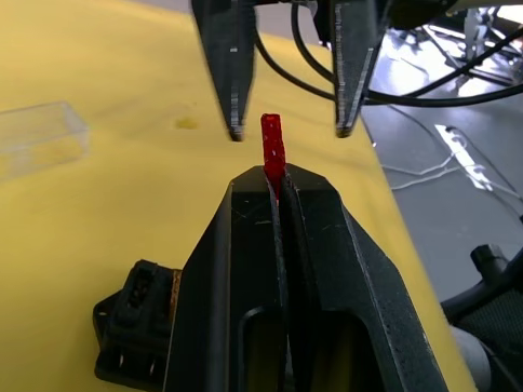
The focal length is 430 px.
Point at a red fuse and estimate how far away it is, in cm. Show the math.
Position in the image: (271, 151)
Endpoints: (271, 113), (277, 197)
Size in the image = sqrt((277 - 271)^2 + (197 - 113)^2) = 84 px
Real size ≈ 1.8 cm
Distance from the camera = focal length * real size / size in the image = 430 * 1.8 / 84 = 9.2 cm
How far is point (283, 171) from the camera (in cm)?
9.1
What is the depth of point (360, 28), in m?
0.11
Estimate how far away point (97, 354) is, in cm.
17.3
